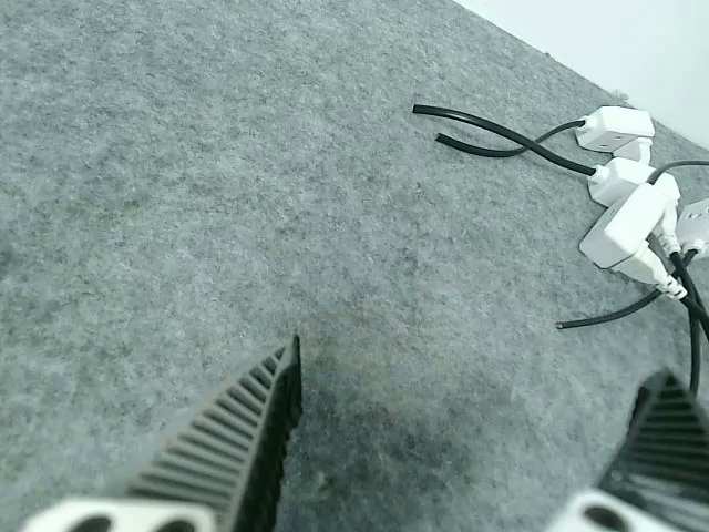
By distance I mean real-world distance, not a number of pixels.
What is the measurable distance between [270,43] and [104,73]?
0.303ft

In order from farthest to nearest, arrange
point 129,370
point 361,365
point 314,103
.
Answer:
point 314,103 > point 361,365 > point 129,370

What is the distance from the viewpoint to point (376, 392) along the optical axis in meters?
0.197

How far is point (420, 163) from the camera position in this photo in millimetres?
277

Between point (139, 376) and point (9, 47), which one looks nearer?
point (139, 376)

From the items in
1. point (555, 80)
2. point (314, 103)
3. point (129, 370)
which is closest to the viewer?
point (129, 370)

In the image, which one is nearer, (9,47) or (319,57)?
(9,47)

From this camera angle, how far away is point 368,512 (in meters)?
0.174

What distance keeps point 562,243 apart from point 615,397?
0.299 feet

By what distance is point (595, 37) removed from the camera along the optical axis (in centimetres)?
39.3

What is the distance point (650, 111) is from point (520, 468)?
363mm

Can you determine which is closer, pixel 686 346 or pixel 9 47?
pixel 9 47

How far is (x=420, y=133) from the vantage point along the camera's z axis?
29.1 centimetres

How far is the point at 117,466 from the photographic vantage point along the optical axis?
151 millimetres

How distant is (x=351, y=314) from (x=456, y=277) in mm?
65

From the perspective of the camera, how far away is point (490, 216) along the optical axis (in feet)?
0.917

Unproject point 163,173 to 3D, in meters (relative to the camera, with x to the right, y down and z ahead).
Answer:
(-0.078, -0.039, 0.206)

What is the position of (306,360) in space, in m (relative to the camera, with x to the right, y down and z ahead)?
(-0.018, 0.036, 0.192)

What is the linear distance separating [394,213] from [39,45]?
17.3cm

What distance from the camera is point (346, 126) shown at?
0.267m

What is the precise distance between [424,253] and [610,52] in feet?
0.932

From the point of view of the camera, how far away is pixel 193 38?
0.823ft

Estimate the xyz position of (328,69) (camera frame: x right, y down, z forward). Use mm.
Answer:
(-14, -113, 285)
